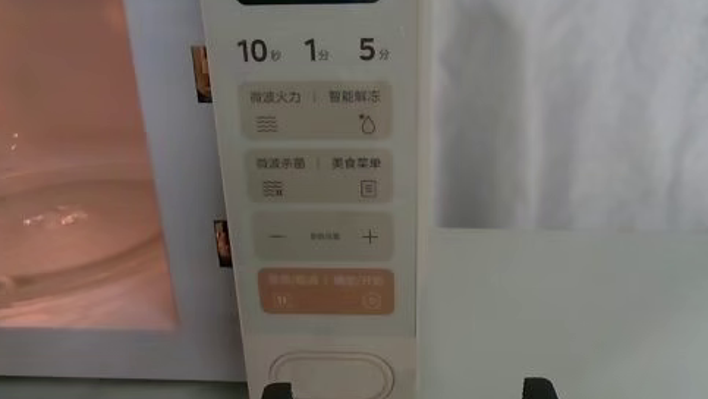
depth at the orange key: 248 mm.
the wide cream button z-depth: 267 mm.
physical length of the orange key: 58 mm.
